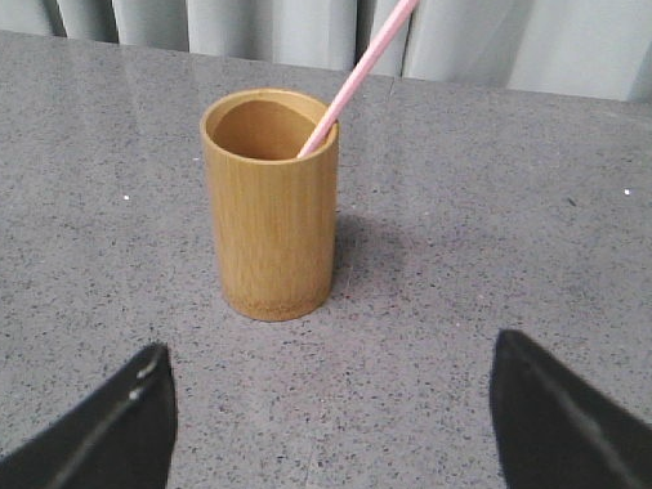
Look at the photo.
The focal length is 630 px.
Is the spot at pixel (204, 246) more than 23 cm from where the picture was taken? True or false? True.
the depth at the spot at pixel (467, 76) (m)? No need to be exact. 0.69 m.
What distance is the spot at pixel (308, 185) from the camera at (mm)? 345 mm.
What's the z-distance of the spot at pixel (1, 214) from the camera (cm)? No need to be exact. 49 cm.
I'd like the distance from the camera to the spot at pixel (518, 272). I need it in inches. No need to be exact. 18 in.
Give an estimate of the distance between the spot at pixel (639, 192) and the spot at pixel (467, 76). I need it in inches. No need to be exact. 9 in.
